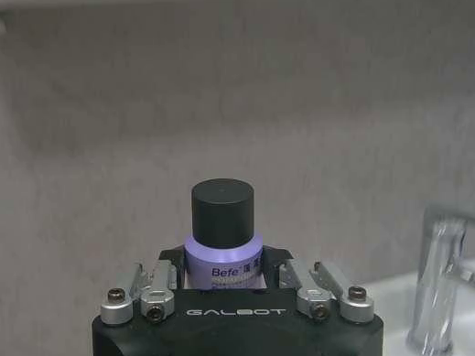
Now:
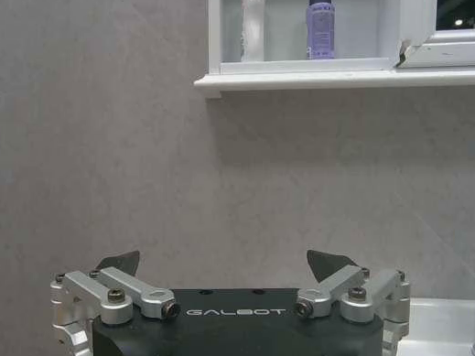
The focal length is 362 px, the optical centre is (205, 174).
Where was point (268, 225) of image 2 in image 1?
[130, 239]
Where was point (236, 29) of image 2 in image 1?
out of view
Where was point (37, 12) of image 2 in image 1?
out of view
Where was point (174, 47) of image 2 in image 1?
out of view
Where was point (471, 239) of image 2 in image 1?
[393, 204]
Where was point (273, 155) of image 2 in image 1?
[119, 125]
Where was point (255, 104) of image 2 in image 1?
[74, 40]
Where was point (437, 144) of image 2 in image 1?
[348, 83]
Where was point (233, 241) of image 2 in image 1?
[77, 274]
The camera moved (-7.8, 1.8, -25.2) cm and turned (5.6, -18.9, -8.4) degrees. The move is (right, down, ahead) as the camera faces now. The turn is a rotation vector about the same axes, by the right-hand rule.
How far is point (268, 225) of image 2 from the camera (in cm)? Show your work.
Same point in image 1: (130, 239)
Lens distortion: small
Without the rotation = (130, 239) rotated by (-5.6, 18.9, 8.4) degrees = (239, 272)
Shift in y = 272 - 225 = 47 px
Pixels from centre = 272 - 174 = 98 px
Depth = (focal length × move down - pixels from centre × move ahead) / shift = (362 × 1.8 - 98 × (-25.2)) / 47 = (651.6 - (-2469.6)) / 47 = 3121.2 / 47 = 66.4 cm
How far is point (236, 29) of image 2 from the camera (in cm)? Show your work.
Same point in image 1: out of view, so can't triangulate
Depth by eye ≈ 64.1 cm
